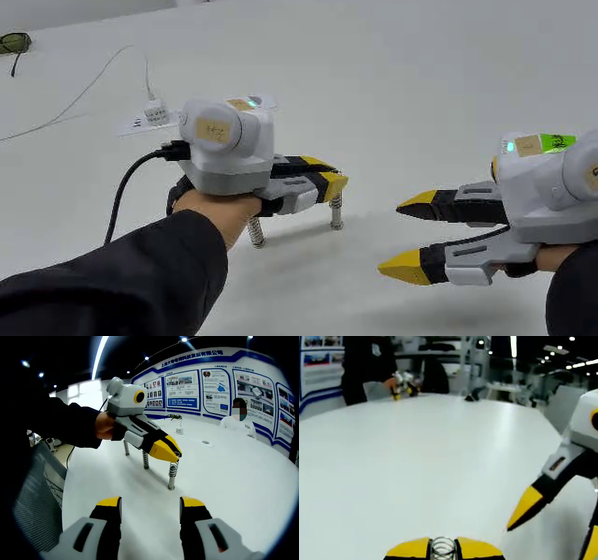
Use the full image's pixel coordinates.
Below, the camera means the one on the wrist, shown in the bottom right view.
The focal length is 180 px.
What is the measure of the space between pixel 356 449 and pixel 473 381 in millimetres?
2670

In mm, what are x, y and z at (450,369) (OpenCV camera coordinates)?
(51, -1434, 3114)

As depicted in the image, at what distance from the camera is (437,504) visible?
27.1 centimetres

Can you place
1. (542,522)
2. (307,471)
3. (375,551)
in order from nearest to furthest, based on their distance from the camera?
(375,551) → (542,522) → (307,471)

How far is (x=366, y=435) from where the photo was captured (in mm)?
528

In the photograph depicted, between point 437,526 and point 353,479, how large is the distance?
0.623 feet

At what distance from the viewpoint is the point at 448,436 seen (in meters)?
0.57

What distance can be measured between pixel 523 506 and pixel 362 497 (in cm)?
23.9

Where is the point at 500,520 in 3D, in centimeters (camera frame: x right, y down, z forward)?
(7.9, 10.6, 24.6)

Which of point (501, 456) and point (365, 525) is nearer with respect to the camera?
point (365, 525)

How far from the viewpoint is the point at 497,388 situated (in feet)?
15.85

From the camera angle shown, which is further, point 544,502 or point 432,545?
point 544,502

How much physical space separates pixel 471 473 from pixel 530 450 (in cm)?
25.5

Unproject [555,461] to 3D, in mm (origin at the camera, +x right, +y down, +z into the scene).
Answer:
(120, 14, 177)

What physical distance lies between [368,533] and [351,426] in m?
0.53

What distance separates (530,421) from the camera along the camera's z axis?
897 millimetres

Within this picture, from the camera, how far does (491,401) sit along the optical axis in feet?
4.88

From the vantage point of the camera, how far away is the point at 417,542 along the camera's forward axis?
3.74 inches

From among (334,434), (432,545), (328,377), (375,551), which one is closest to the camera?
(432,545)

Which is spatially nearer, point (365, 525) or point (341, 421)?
point (365, 525)

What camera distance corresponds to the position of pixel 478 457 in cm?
44.0

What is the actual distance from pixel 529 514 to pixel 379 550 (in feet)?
0.56

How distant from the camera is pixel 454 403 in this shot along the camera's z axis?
1.22 m
